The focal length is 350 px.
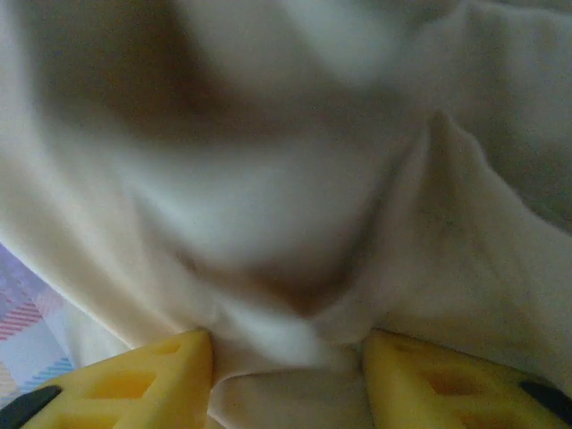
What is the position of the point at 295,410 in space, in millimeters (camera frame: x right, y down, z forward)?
(3, 50, 89)

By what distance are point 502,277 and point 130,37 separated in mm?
100

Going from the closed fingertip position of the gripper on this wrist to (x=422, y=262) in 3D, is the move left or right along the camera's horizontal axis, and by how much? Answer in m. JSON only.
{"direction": "right", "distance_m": 0.028}

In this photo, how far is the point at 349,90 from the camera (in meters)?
0.070

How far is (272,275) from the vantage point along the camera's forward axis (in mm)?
83

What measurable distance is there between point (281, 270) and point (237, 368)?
30 mm

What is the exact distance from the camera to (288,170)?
0.258 ft

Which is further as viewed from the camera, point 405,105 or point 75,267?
point 75,267

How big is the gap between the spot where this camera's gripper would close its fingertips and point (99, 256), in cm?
5.8

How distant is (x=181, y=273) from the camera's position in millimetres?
87

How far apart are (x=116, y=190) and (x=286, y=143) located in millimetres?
47

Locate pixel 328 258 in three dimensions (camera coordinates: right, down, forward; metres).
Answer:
(0.011, 0.010, 0.080)

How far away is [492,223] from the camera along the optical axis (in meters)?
0.064

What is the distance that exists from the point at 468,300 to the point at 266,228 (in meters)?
0.044

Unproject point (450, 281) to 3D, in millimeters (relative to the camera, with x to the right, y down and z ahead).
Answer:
(34, 13, 71)

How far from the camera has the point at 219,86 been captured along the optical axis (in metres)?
0.084

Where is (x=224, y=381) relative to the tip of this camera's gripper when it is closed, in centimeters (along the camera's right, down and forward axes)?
(-1.7, 0.9, 0.1)

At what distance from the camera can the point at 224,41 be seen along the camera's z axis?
0.266 feet

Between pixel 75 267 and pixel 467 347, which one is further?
pixel 75 267

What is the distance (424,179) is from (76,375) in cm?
7.8

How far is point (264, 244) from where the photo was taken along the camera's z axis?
0.082 m

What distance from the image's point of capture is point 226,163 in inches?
3.26

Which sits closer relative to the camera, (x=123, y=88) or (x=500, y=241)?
(x=500, y=241)
